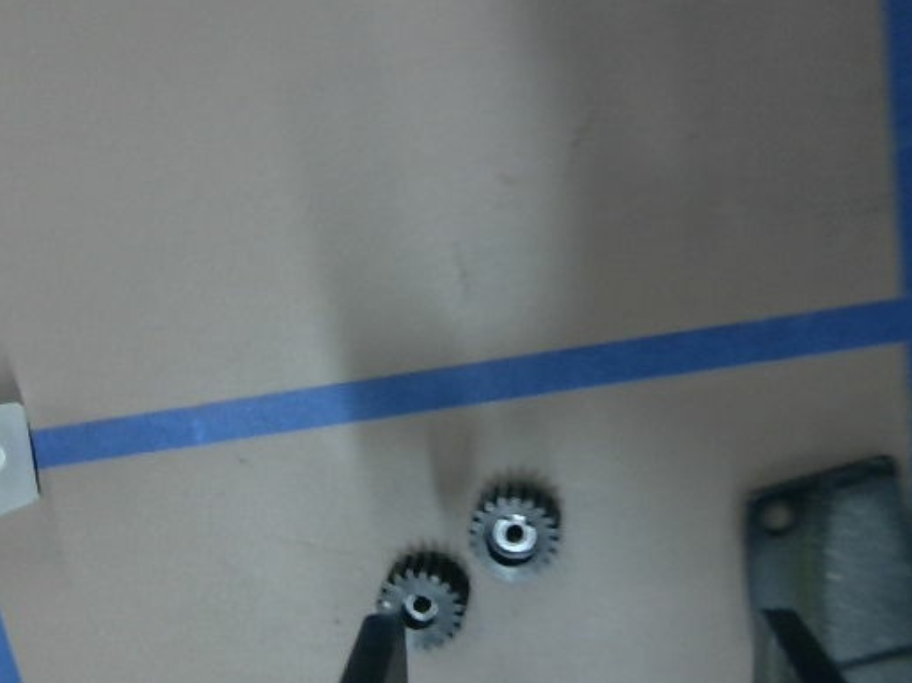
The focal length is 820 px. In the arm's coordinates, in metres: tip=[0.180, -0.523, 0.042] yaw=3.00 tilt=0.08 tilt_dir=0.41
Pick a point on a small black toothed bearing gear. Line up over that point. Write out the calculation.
Small black toothed bearing gear: at (515, 524)
Spot straight below the gripper: (577, 562)
Offset right in the image ≈ -0.015 m
Offset up in the image ≈ 0.011 m
Image right, in the arm's axes = (cos(yaw), sin(yaw)) = (cos(3.00), sin(3.00)) = (-0.990, 0.141)
Image up, in the arm's axes = (-sin(yaw), cos(yaw)) = (-0.141, -0.990)
Move = offset right * image right + offset up * image up = -0.015 * (-0.990, 0.141) + 0.011 * (-0.141, -0.990) = (0.013, -0.013) m
New position = tip + move = (0.180, -0.523) + (0.013, -0.013) = (0.193, -0.536) m
Length of the move = sqrt(0.013^2 + (-0.013)^2) = 0.018 m
Lined up already (within 0.02 m)? 0.018 < 0.02, so yes
